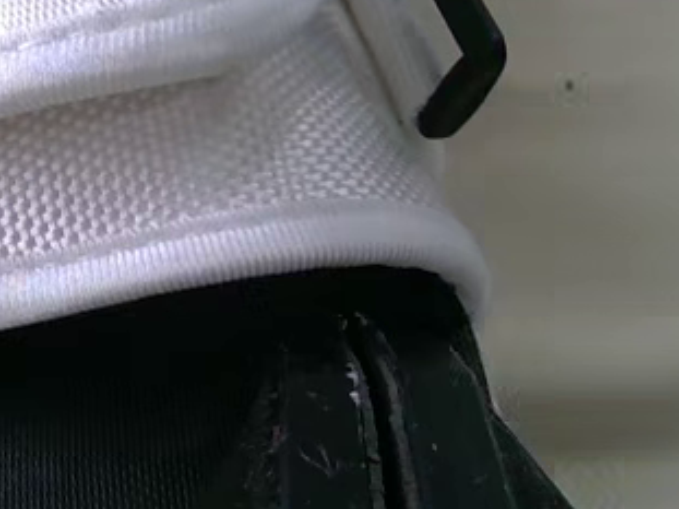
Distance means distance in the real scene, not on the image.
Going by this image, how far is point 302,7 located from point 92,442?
5.2 centimetres

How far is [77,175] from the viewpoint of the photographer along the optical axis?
0.077 m

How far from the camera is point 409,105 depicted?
104 millimetres

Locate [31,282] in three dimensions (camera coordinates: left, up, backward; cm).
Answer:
(2.7, -0.3, -7.5)

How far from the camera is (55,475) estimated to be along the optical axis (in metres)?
0.092

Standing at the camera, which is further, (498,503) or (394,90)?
(394,90)

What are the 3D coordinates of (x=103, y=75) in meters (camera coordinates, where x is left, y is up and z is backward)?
(0.020, 0.015, -0.074)

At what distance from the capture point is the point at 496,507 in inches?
2.48

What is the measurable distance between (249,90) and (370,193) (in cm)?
1.5

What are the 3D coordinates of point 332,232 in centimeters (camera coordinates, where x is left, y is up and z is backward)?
(0.1, 0.2, -7.6)

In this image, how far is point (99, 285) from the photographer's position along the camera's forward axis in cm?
7.4

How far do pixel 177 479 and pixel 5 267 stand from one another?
0.101 ft

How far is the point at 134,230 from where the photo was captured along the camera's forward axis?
7.5cm

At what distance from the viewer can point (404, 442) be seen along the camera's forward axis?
67 millimetres

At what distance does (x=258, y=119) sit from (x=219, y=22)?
1.0 cm

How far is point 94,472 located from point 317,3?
55 millimetres

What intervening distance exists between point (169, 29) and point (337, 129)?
1.9cm

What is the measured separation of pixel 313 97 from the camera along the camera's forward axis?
0.279 feet

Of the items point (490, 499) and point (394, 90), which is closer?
point (490, 499)

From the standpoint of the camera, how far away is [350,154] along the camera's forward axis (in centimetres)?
8.3
